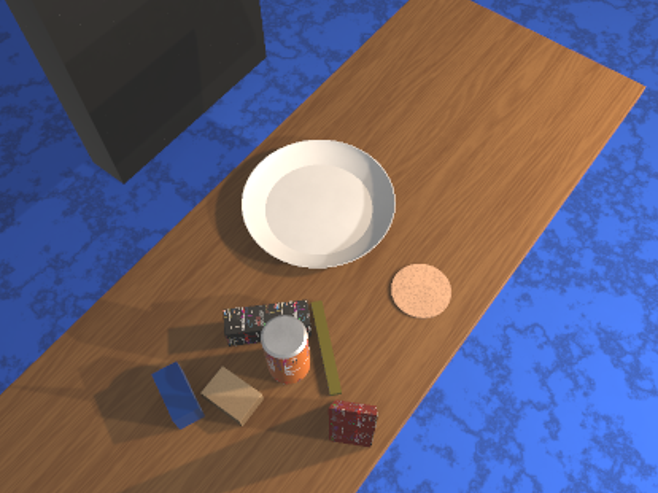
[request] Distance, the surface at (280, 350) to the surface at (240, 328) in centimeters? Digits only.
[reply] 11.8
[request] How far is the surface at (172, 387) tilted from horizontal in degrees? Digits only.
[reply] 0
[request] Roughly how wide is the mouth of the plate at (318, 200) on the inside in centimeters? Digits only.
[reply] 26.6
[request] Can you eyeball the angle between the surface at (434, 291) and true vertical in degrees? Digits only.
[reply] 90
